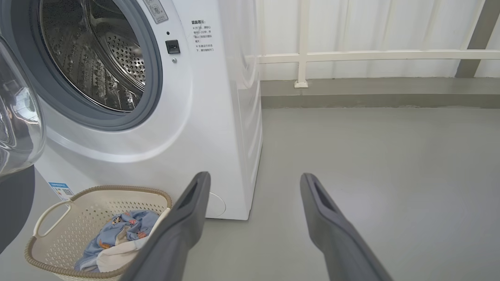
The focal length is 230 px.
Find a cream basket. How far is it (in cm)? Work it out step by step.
Pixel: (55, 247)
Edge pixels: (58, 276), (124, 186)
Apparent size = sqrt((124 - 58)^2 + (276 - 186)^2) = 112 px
Actual size: about 22.2 cm
Depth = focal length * actual size / apparent size = 230 * 22.2 / 112 = 45.6 cm
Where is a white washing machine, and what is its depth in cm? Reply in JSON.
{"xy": [156, 54], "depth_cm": 39.3}
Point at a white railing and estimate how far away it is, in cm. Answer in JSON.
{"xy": [302, 57], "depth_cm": 111.8}
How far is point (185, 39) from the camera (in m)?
0.368
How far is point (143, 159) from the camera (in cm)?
51.6
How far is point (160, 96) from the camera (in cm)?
43.7
